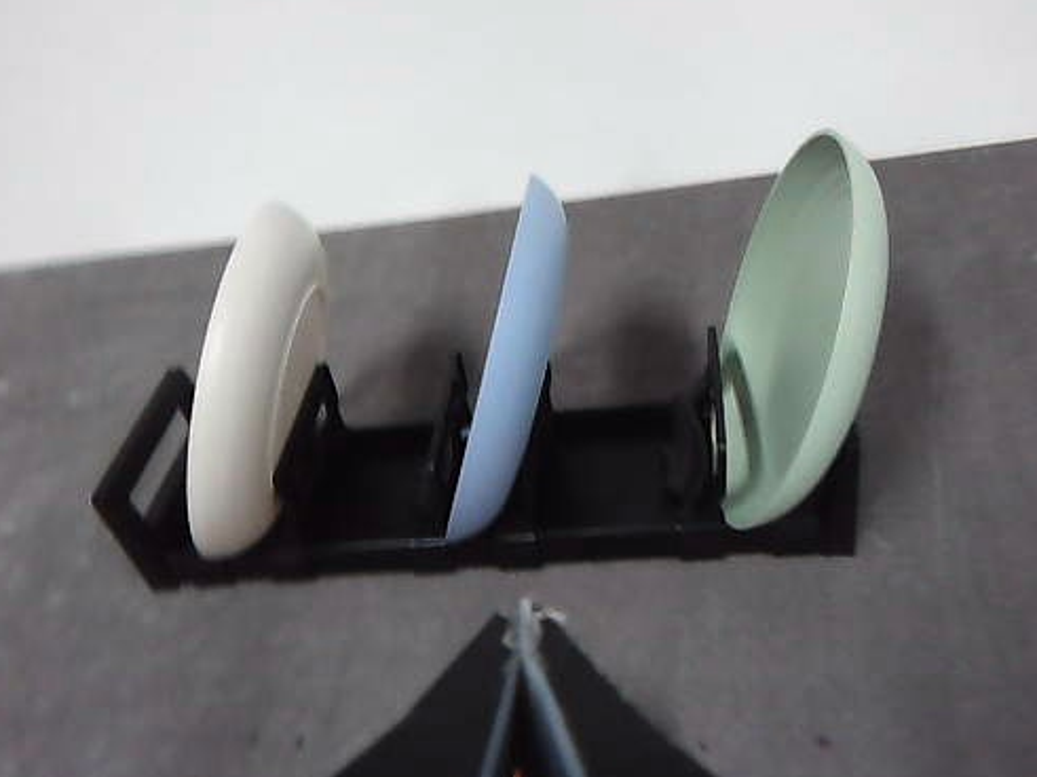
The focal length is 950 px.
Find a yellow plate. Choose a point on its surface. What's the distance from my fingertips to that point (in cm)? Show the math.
Where the fingertips would meet: pixel (531, 634), depth ≈ 13.4 cm
Yellow plate: pixel (256, 402), depth ≈ 45.7 cm
Forward = object depth - fingertip depth = 45.7 - 13.4 = 32.3 cm
Right of the fingertips ≈ -13.2 cm
Down from the fingertips ≈ -4.9 cm
Straight-line distance = √(forward² + right² + down²) = √(32.3² + (-13.2)² + (-4.9)²) = 35.2 cm
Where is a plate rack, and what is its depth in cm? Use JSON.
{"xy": [389, 531], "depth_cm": 56.1}
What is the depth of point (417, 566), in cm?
53.8
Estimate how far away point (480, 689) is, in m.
0.104
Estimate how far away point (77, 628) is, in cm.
55.4
